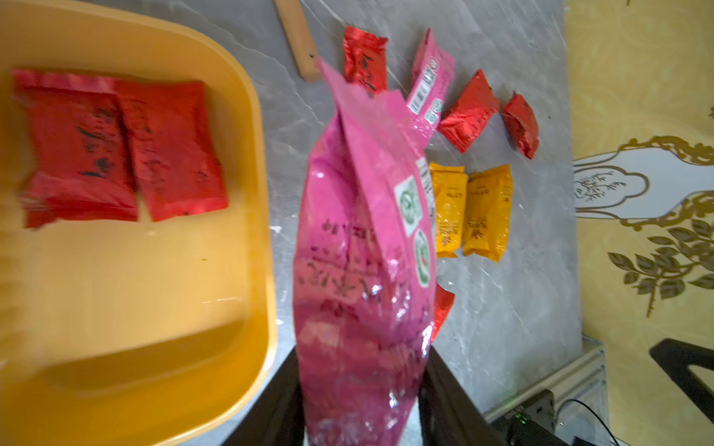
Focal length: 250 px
the spot at column 418, row 55 camera range ... 309 millimeters.
camera depth of the spot at column 535, row 357 ... 437 millimeters.
the spot at column 606, row 199 camera distance ... 514 millimeters.
the spot at column 233, row 74/the spot at column 641, row 373 farther from lens ... The spot at column 641, row 373.
